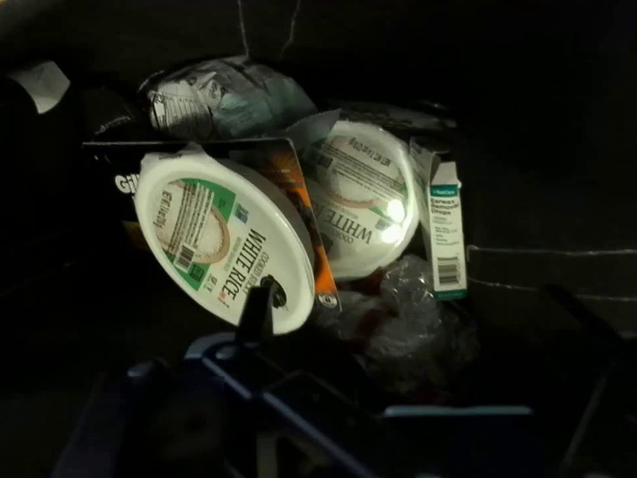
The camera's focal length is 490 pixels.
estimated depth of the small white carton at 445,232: 38 cm
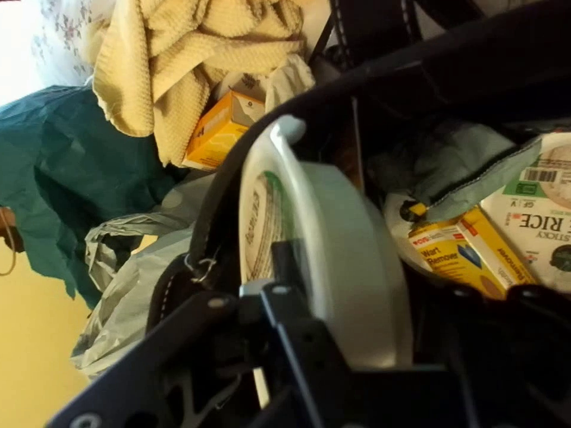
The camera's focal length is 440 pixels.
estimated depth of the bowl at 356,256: 13 cm
